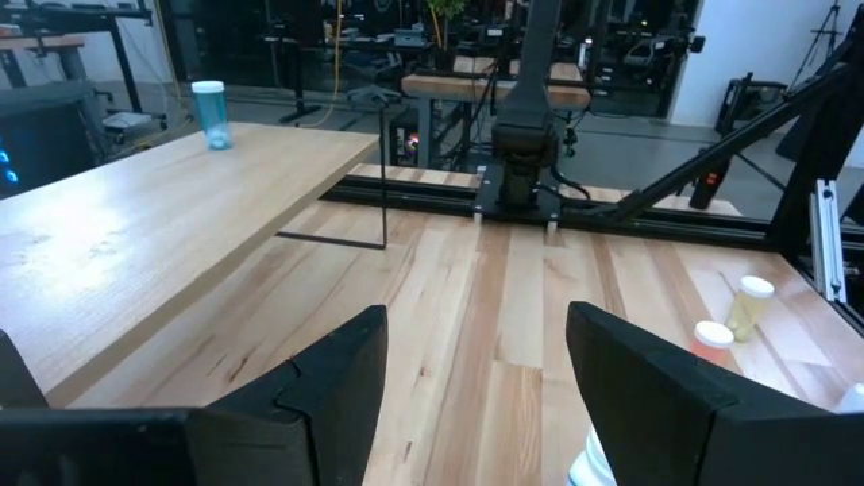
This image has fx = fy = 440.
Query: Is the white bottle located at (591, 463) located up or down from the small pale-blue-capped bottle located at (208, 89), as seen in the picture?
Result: Down
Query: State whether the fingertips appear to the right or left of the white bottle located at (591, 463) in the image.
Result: Left
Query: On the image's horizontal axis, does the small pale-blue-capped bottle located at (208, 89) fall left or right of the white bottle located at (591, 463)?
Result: Left
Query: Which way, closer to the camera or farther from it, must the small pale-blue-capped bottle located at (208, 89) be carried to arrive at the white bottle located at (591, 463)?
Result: Closer
